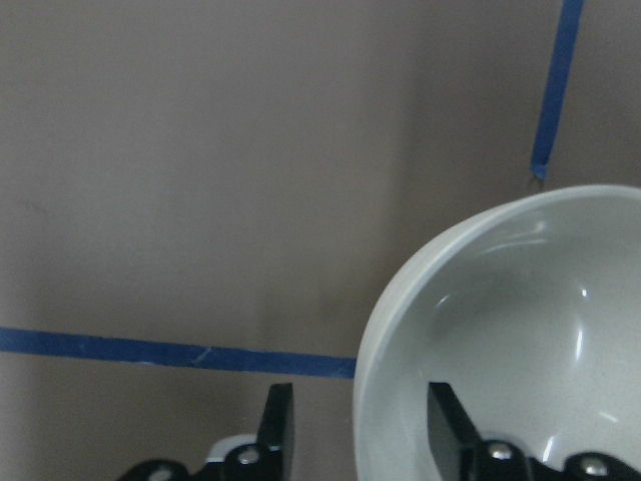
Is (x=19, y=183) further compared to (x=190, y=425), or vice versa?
(x=190, y=425)

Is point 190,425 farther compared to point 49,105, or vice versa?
point 190,425

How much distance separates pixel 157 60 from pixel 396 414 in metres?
0.173

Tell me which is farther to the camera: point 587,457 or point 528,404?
point 528,404

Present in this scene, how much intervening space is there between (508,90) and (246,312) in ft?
0.500

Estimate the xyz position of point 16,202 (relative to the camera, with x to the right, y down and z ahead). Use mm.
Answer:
(-125, -15, 186)

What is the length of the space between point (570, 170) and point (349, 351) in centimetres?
13.4

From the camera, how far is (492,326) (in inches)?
8.19

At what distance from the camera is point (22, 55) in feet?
0.584

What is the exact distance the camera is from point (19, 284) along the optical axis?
7.53 inches

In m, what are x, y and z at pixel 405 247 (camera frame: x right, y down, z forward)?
(0.035, 0.003, 0.214)

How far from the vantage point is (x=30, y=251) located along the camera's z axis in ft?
0.623

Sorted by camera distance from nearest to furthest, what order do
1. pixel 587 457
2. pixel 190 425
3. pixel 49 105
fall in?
pixel 587 457 < pixel 49 105 < pixel 190 425

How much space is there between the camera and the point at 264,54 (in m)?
0.191

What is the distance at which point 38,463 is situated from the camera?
20.4 cm

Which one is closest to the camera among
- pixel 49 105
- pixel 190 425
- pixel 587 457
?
pixel 587 457

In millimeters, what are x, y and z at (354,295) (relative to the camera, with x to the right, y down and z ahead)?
(11, 25, 213)

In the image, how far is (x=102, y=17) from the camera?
18.0 cm

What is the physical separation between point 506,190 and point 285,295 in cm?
11.2

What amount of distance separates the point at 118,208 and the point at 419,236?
0.426 ft

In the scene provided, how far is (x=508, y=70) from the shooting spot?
0.208 m

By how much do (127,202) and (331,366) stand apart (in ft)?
0.375

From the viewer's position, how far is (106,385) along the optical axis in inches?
7.99
